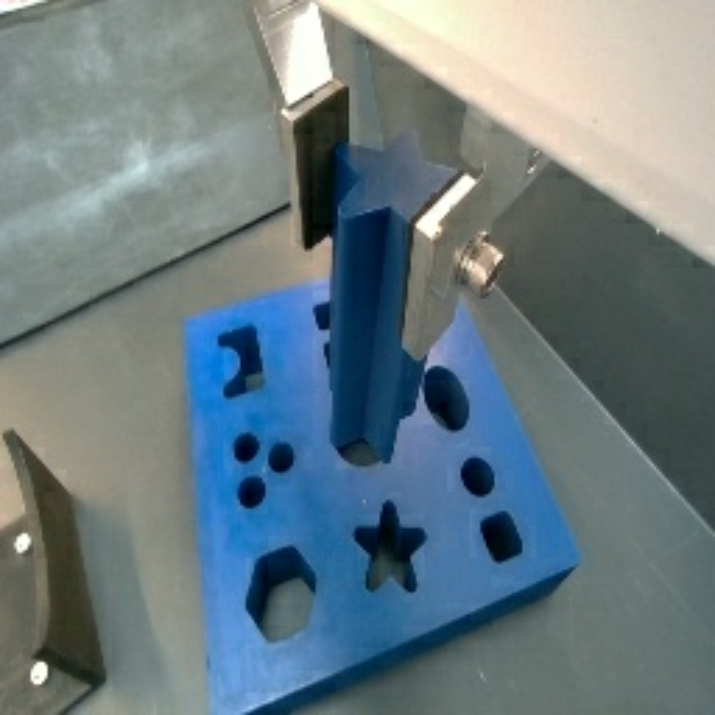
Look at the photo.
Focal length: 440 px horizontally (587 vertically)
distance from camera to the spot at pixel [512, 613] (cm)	30.1
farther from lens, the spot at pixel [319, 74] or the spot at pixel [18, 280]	spot at pixel [18, 280]
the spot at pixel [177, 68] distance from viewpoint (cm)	45.9
